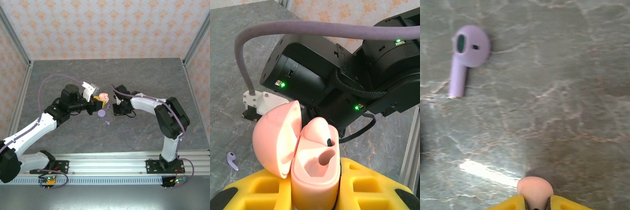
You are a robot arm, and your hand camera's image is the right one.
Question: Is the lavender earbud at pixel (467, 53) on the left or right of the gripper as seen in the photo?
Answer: I'd say left.

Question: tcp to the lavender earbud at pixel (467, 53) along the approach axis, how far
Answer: Roughly 15 millimetres.

